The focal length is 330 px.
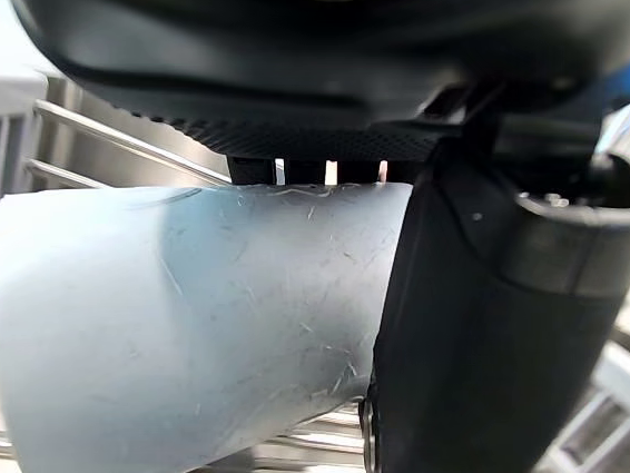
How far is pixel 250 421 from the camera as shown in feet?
0.248

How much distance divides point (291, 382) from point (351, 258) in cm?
3.4

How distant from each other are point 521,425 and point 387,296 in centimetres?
3.2

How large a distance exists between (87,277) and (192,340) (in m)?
0.023

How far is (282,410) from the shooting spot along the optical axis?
0.078 metres

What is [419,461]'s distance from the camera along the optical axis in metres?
0.063

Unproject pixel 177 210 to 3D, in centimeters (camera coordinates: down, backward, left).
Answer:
(-0.6, -7.6, 3.0)

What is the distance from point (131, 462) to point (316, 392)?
4.1 cm

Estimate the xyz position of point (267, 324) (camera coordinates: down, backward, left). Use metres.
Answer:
(0.020, -0.076, 0.011)

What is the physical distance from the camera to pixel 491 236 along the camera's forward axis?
0.046 metres

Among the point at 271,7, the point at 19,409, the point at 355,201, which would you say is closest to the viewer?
the point at 271,7

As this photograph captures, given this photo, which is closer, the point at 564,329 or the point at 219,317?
the point at 564,329

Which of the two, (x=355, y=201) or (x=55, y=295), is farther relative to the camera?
(x=355, y=201)

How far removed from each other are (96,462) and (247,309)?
0.135 ft

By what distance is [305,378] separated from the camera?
78 millimetres

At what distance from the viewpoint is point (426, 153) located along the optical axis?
0.074 meters

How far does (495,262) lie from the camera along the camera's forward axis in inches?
1.81

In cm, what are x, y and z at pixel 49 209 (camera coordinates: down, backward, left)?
(-0.5, -7.1, 5.5)

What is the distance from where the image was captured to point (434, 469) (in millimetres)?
62

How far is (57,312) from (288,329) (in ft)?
0.147

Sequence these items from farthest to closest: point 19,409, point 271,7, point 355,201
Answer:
point 355,201 > point 19,409 > point 271,7

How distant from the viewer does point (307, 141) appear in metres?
0.074

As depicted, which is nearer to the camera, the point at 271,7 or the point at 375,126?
the point at 271,7
